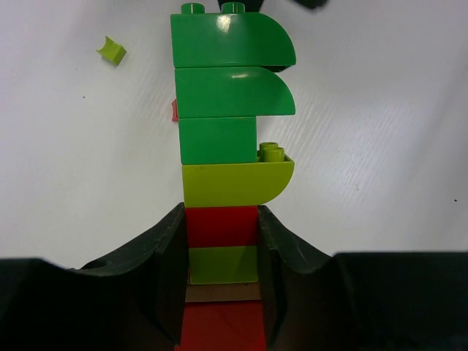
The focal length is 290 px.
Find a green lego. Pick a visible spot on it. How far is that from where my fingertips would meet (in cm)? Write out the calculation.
Where the fingertips would meet: at (223, 211), depth ≈ 14.9 cm
Green lego: at (210, 140), depth ≈ 11.7 cm
Forward = object depth − fingertip depth = 11.7 − 14.9 = -3.2 cm
Right of the fingertips ≈ -0.4 cm
Down from the fingertips ≈ -3.3 cm
Distance = √(forward² + right² + down²) = √((-3.2)² + (-0.4)² + (-3.3)²) = 4.6 cm
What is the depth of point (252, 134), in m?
0.117
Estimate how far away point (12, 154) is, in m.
0.250
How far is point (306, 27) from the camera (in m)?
0.257
